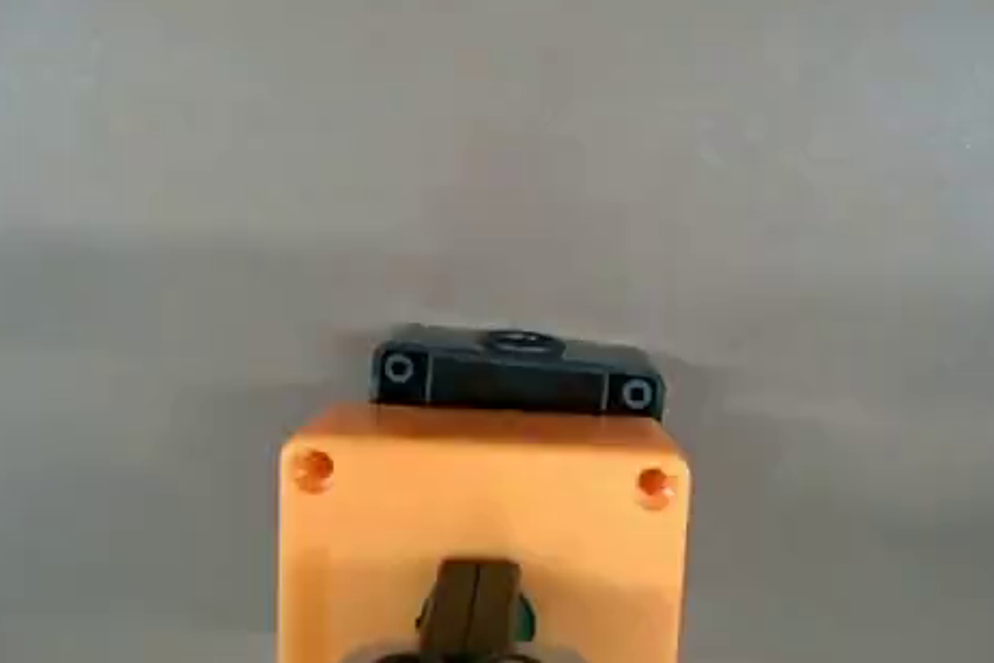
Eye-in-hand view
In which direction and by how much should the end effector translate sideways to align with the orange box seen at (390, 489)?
0.018 m to the left.
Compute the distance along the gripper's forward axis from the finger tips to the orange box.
0.006 m.
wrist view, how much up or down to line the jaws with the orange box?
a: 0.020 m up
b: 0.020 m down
a: 0.020 m up
